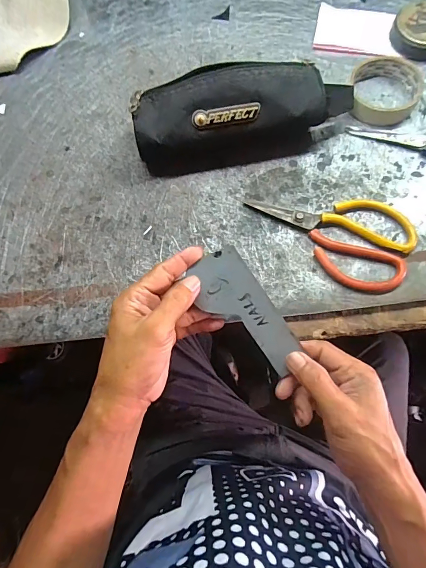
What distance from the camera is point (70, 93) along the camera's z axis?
49.0 centimetres

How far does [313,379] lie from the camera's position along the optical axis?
0.999ft

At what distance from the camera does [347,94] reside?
0.41 metres

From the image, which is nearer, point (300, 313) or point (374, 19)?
point (300, 313)

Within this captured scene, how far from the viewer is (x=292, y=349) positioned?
32.8cm

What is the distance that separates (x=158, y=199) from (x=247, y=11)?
12.33 inches

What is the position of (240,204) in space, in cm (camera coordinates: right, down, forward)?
(3.2, -9.3, 42.3)

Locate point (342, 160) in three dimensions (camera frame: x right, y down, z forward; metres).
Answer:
(0.154, -0.146, 0.430)

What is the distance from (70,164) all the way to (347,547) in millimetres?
499

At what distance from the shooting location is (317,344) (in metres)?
0.33

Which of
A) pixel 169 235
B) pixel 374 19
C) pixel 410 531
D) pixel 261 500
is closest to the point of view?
pixel 410 531

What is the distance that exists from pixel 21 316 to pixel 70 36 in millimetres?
408

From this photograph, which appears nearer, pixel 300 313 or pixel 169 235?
pixel 300 313

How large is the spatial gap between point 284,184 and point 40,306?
1.021ft

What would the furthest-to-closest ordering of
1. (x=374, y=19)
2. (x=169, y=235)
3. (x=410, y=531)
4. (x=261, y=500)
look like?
1. (x=374, y=19)
2. (x=169, y=235)
3. (x=261, y=500)
4. (x=410, y=531)

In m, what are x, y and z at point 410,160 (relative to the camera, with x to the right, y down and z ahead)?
(0.230, -0.143, 0.422)

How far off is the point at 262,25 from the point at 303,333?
427mm

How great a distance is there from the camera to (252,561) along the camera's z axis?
0.26 metres

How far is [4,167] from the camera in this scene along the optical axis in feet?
1.51

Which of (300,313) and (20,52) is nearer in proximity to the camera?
(300,313)

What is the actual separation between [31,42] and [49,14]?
1.90 inches

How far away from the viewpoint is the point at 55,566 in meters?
0.28

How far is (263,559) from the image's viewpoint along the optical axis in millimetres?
265
